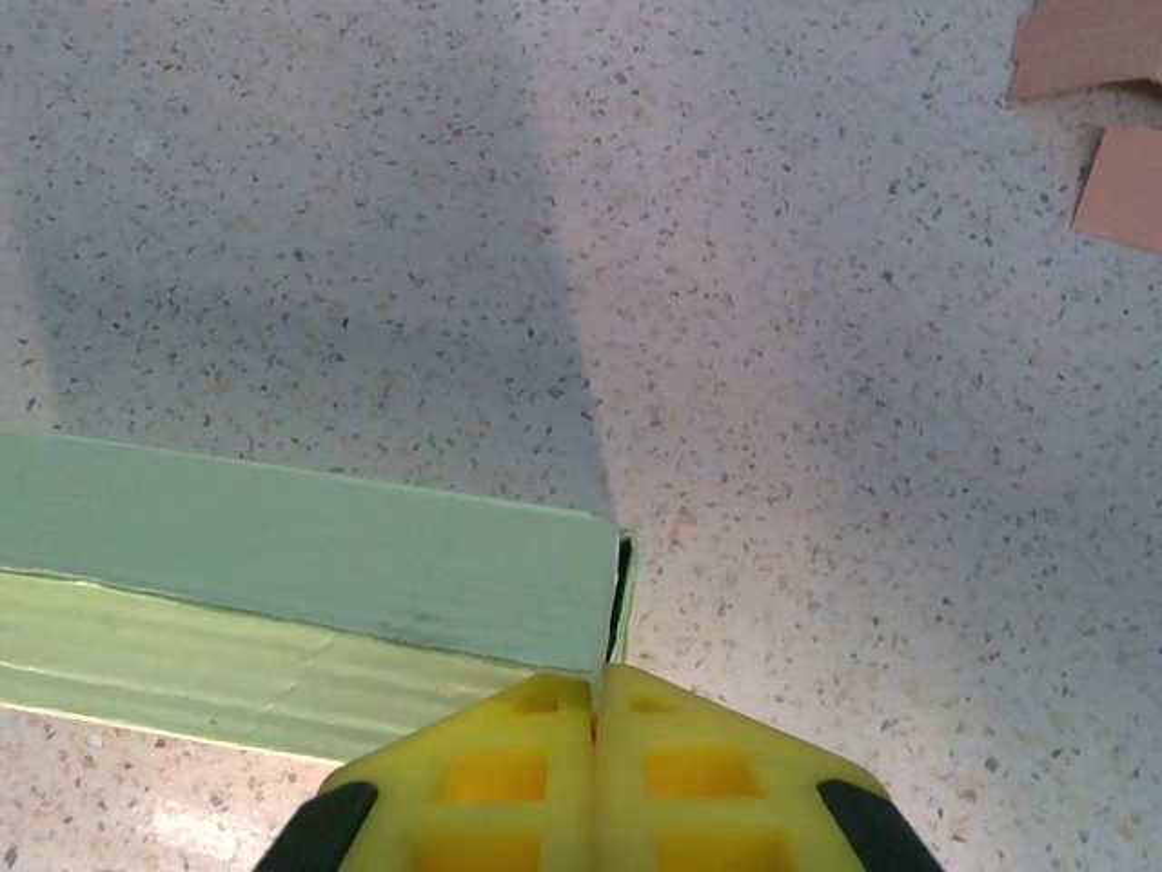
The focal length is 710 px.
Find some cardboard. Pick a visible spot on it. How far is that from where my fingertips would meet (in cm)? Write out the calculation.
Where the fingertips would meet: at (594, 707), depth: about 9.3 cm
Cardboard: at (1119, 209), depth: about 22.1 cm
Ahead = object depth - fingertip depth = 22.1 - 9.3 = 12.8 cm
Right of the fingertips: about 16.7 cm
Down from the fingertips: about -10.8 cm
Distance = sqrt(ahead^2 + right^2 + down^2) = sqrt(12.8^2 + 16.7^2 + (-10.8)^2) = 23.7 cm
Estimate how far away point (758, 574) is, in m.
0.205
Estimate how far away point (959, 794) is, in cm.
19.1
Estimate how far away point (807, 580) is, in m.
0.204
